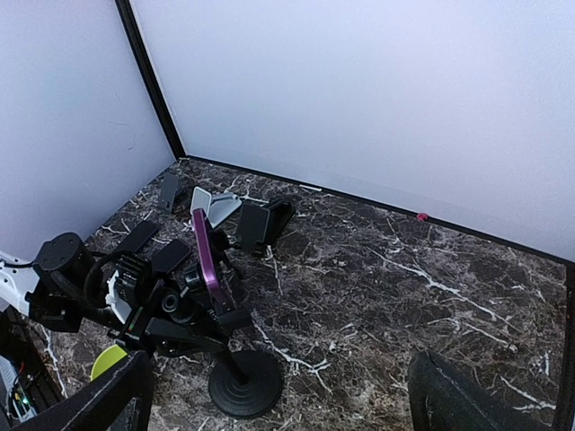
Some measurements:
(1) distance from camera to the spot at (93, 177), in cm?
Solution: Roughly 78.7 centimeters.
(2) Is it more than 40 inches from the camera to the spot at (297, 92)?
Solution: Nope.
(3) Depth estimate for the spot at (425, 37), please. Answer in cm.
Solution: Roughly 39.6 centimeters.
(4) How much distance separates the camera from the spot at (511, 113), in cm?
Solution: Roughly 38.5 centimeters.
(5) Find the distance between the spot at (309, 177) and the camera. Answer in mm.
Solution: Roughly 763 millimeters.
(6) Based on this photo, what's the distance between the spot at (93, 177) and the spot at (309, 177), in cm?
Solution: Roughly 61.9 centimeters.
